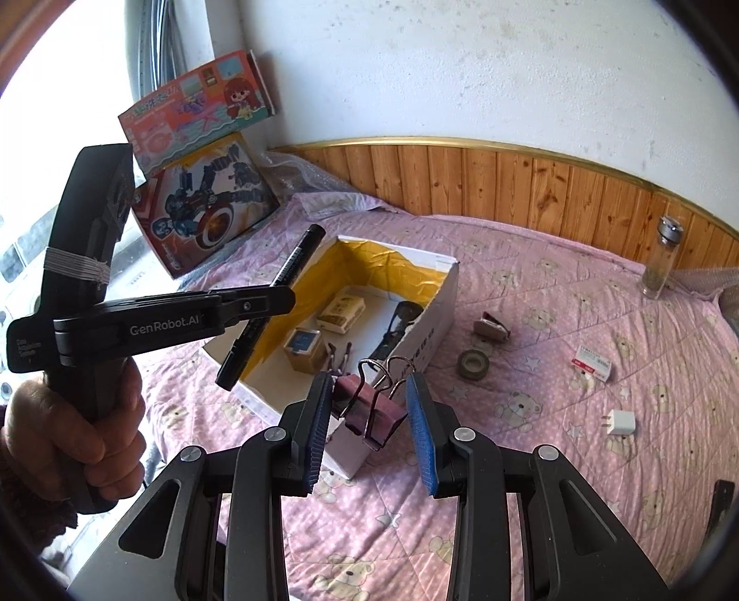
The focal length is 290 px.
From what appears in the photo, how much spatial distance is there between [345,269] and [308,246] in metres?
0.34

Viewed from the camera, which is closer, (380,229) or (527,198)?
(527,198)

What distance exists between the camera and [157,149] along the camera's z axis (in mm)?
620

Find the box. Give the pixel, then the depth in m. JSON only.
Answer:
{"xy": [434, 324], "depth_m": 0.360}

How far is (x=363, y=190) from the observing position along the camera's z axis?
85.1 centimetres

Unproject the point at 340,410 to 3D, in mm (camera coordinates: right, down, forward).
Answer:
(-11, 47, 122)

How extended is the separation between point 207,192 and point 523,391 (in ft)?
3.13

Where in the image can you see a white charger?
[621, 423]

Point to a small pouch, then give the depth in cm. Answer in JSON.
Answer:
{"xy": [492, 326], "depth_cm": 41.2}

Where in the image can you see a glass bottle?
[661, 259]

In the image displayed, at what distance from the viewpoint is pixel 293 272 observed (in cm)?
19.0

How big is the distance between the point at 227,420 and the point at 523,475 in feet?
1.38

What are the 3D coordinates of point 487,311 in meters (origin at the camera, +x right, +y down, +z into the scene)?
(0.212, 0.009, 0.467)

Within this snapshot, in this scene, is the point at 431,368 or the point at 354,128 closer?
the point at 431,368

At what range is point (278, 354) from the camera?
0.45 m

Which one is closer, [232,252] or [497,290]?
[497,290]

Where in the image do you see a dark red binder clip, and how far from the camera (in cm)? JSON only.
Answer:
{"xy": [370, 412], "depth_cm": 11.7}

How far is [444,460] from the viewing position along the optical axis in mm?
72

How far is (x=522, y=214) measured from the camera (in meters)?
0.62

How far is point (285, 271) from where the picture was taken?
7.37 inches

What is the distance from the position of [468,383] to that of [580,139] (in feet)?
1.91

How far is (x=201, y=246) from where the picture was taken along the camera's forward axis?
2.512ft
